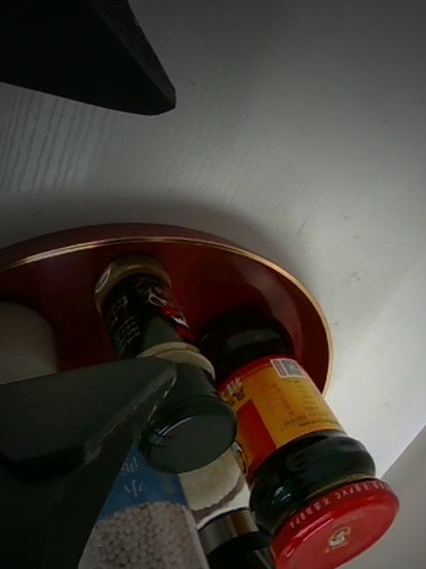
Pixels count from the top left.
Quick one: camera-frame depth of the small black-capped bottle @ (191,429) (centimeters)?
21.5 centimeters.

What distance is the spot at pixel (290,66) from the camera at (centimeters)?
25.2 centimeters.

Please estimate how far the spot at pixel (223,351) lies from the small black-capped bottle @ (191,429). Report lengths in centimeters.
10.4 centimeters.

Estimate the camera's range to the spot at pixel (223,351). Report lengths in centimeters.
31.6 centimeters.

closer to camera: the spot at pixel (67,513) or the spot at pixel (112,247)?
The spot at pixel (67,513).

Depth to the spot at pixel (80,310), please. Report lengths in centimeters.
29.7 centimeters.

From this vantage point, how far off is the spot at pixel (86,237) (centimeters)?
25.3 centimeters.

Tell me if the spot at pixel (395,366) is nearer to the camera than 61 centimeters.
Yes.

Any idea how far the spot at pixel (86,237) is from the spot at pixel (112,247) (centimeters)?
2.6 centimeters.

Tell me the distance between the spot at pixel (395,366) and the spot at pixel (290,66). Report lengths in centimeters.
29.0 centimeters.

